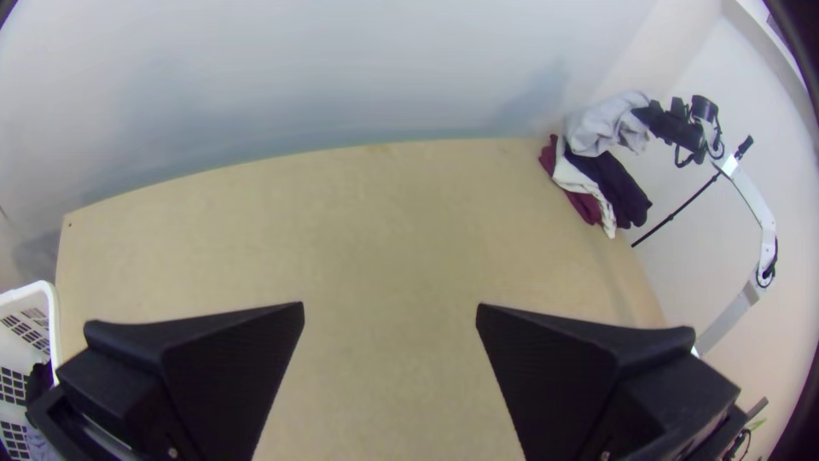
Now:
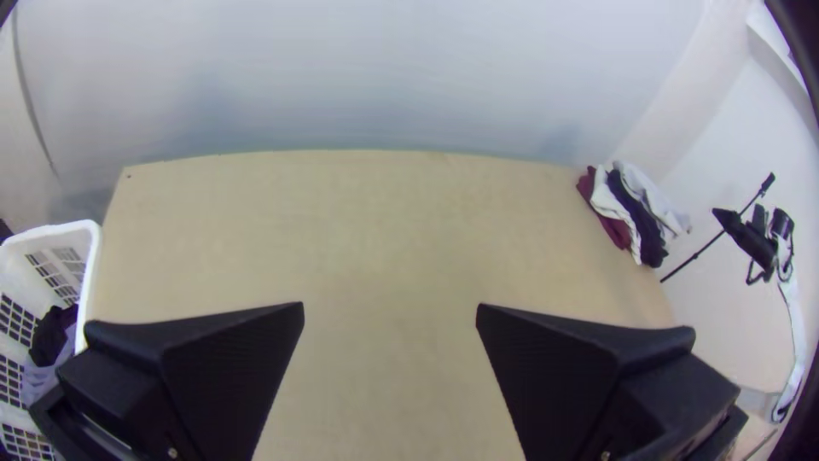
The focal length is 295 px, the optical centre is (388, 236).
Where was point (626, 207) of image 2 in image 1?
[593, 178]
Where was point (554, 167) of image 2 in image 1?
[514, 141]
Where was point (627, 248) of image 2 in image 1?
[598, 223]
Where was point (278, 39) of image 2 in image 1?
[192, 49]
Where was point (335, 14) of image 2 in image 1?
[249, 10]
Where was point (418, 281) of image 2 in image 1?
[364, 301]
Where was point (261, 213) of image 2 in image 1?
[194, 249]
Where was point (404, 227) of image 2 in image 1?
[345, 240]
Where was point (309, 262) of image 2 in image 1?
[247, 297]
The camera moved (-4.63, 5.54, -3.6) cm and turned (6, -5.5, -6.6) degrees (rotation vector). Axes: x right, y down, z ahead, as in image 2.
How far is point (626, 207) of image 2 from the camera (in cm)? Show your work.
Same point in image 1: (593, 178)
Lens distortion: too large to triangulate
Depth ≈ 56.8 cm
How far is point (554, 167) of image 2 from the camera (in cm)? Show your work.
Same point in image 1: (514, 141)
Lens distortion: too large to triangulate
Depth ≈ 68.5 cm
